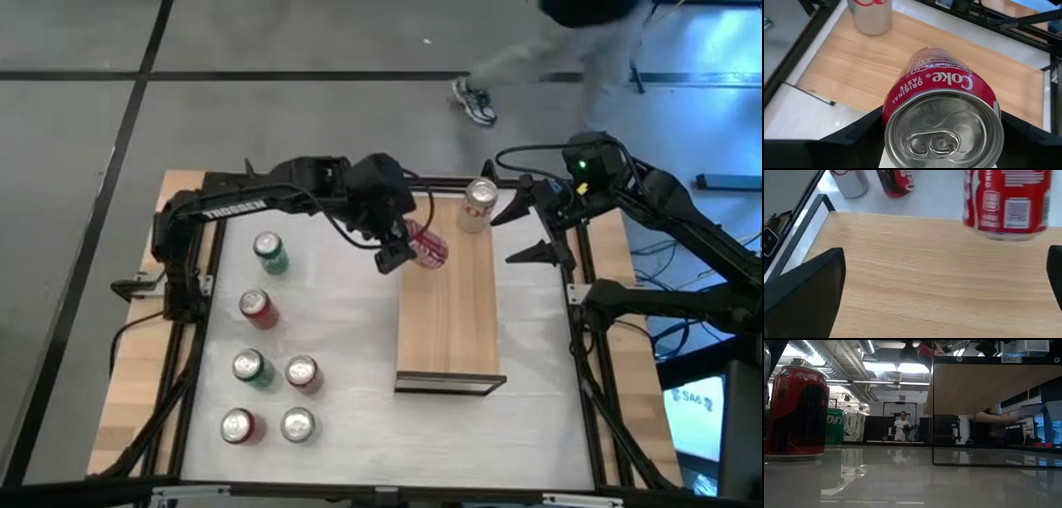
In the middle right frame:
Seen from the wrist camera, the shelf board near (927, 288) sits off the gripper axis vertically, at 121 mm down.
In the pointing direction, the distance still to close between the jaws and the shelf board near (927, 288) is 159 mm.
